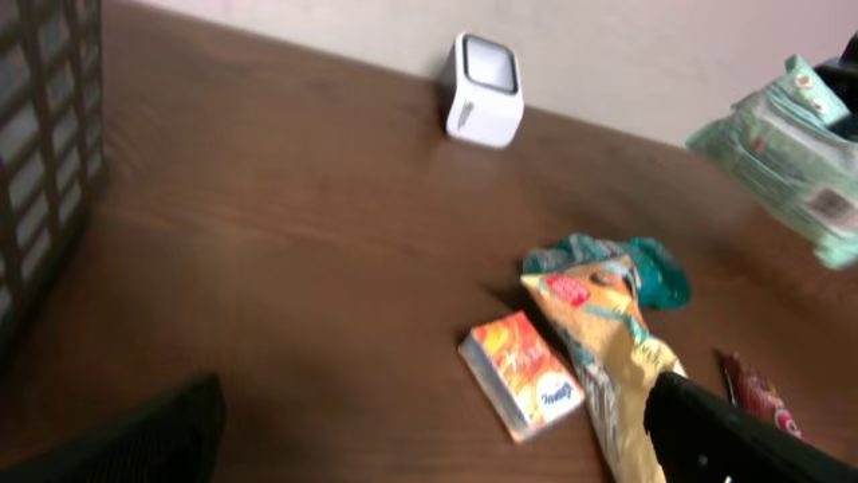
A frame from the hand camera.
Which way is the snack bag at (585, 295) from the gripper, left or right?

Right

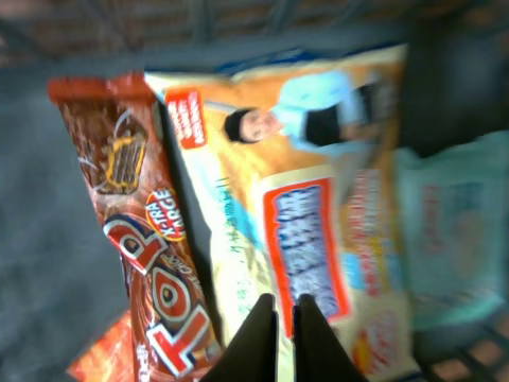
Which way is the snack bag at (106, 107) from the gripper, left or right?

Left

